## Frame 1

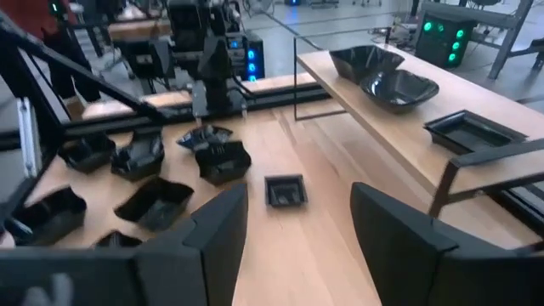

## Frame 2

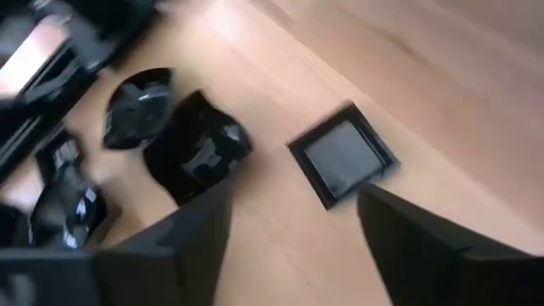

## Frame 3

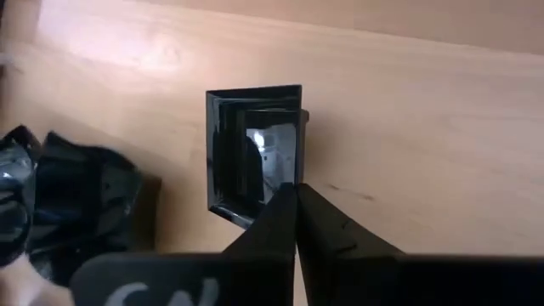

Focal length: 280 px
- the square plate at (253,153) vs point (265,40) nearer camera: the square plate at (253,153)
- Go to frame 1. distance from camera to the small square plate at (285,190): 441 mm
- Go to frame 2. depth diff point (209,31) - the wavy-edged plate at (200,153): 60 mm
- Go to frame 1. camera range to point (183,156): 541 mm
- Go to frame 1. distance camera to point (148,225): 402 mm
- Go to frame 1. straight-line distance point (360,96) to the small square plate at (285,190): 181 mm
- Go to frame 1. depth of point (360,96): 380 mm
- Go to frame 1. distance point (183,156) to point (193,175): 66 mm
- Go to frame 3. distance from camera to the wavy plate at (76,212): 174 mm
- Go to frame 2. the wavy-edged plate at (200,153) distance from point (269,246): 104 mm
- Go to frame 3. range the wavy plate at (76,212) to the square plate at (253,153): 130 mm
